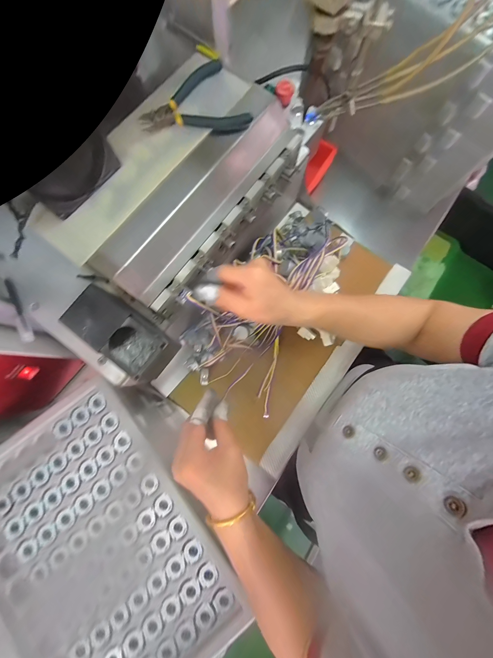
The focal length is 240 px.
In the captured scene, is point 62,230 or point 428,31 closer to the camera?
point 62,230

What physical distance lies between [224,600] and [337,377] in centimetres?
35.4

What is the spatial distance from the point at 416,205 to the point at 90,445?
79.2cm

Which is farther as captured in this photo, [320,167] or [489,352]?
[320,167]

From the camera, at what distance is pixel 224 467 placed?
0.785ft

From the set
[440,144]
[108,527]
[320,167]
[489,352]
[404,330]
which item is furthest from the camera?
[320,167]

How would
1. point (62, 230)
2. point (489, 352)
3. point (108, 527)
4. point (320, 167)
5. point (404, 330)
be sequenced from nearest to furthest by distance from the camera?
1. point (489, 352)
2. point (62, 230)
3. point (404, 330)
4. point (108, 527)
5. point (320, 167)

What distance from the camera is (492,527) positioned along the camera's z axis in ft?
0.456

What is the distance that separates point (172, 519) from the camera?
0.336m

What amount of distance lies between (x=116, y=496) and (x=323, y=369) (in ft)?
1.240

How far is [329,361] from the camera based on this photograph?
0.424 metres

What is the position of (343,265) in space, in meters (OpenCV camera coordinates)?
(0.202, -0.132, 0.492)

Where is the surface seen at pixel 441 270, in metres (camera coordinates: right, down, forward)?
(0.641, -0.193, 0.780)

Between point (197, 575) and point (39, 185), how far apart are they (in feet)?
1.639

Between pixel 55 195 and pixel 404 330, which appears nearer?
pixel 55 195

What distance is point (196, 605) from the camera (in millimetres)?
318

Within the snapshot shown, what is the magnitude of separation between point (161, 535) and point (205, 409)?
229 millimetres

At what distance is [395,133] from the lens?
1.524 feet

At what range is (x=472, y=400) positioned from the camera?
0.602 ft

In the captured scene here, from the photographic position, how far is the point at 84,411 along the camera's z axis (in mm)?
364

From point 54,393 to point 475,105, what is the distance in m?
0.870

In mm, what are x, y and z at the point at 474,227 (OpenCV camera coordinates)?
(773, -345, 802)

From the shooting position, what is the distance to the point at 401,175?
511 mm
